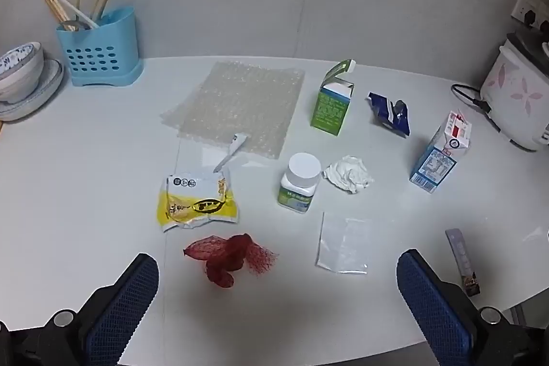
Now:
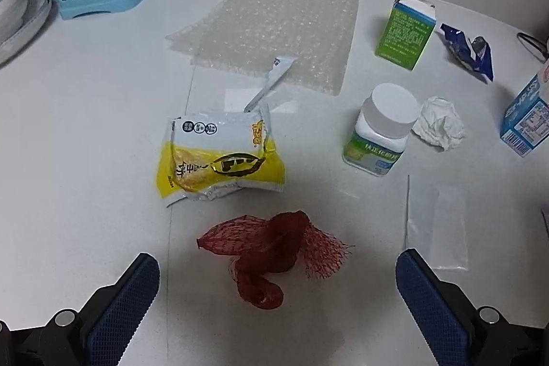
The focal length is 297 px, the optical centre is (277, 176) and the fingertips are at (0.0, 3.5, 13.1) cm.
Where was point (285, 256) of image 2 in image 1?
[236, 261]
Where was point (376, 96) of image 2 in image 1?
[291, 162]
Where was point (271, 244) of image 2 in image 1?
[228, 254]
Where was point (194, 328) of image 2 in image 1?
[182, 308]
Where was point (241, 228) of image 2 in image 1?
[210, 245]
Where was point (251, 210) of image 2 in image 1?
[217, 233]
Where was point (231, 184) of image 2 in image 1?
[204, 218]
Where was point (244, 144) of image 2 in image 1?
[212, 193]
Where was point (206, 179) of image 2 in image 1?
[189, 215]
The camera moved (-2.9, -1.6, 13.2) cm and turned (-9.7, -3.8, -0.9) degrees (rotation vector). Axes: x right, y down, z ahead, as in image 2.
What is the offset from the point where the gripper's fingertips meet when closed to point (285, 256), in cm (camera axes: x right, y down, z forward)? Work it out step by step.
Match in image 1: (236, 261)
Lens distortion: small
Without the rotation = (236, 261) rotated by (9.7, 3.8, 0.9) degrees = (256, 208)
Parallax in y = 208 - 256 = -48 px
Pixels from centre = 208 - 176 = 32 px
Depth = (focal length · move down - pixels from centre · move ahead) / parallax = (297 · (-1.6) - 32 · 13.2) / (-48) = (-475.2 - 422.4) / (-48) = -897.6 / (-48) = 18.7 cm
Right of the camera ≈ 0.5 cm
Down from the camera ≈ 5.2 cm
Offset = (right, down, depth) - fingertips = (0.5, 5.2, 18.7) - (0.0, 3.5, 13.1) = (0.5, 1.7, 5.6) cm
If I closed now, would that point be between the fingertips? no
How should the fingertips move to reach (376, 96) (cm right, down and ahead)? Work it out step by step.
Match in image 1: (291, 162)
Lens distortion: too large to triangulate
Depth by eye ≈ 18.7 cm
Right of the camera ≈ 6.7 cm
Down from the camera ≈ -5.4 cm
Offset = (right, down, depth) - fingertips = (6.7, -5.4, 18.7) - (0.0, 3.5, 13.1) = (6.7, -8.9, 5.6) cm
If I closed now, would that point be between the fingertips? no
